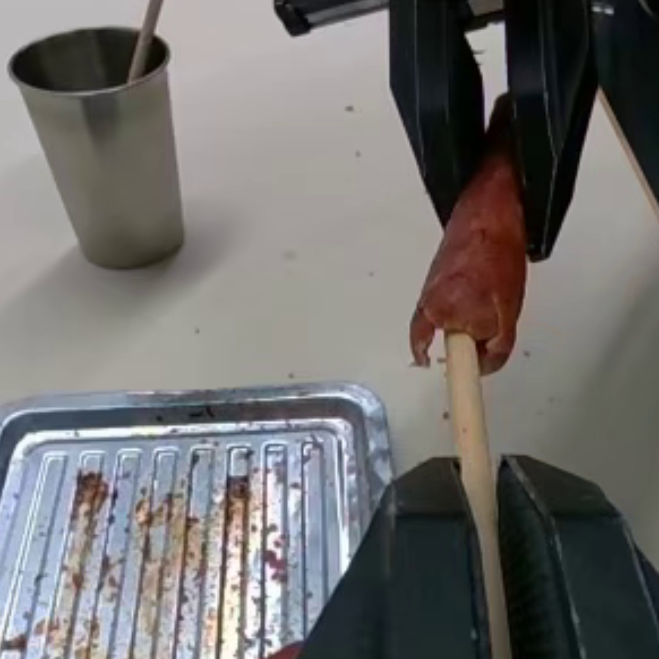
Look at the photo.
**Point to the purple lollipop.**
no purple lollipop in this image

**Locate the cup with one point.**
column 109, row 146

